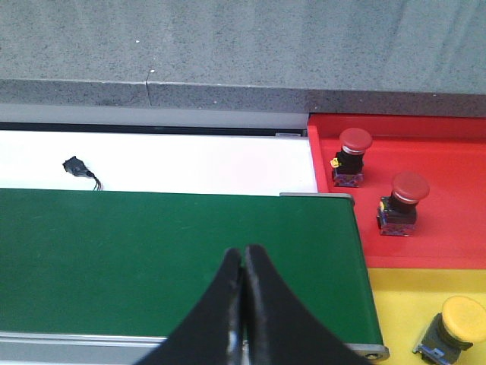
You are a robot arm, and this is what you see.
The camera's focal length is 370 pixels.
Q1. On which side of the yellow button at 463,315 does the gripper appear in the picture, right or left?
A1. Left

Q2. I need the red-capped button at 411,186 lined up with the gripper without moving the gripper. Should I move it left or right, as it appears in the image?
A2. Left

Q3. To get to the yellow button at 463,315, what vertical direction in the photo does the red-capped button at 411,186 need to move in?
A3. Down

